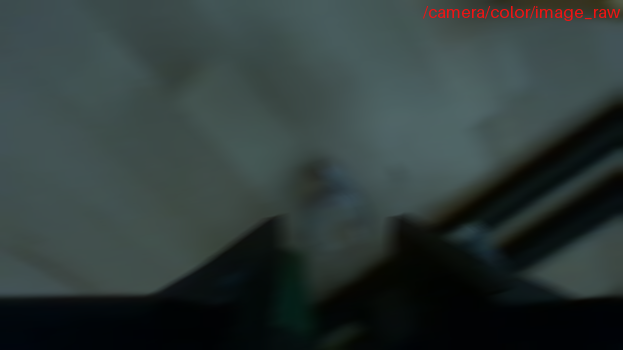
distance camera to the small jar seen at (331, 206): 18.3 cm
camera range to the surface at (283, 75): 20.2 cm
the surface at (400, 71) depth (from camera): 20.6 cm
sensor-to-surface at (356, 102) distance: 21.0 cm
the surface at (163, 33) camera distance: 19.1 cm
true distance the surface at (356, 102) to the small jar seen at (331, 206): 7.4 cm
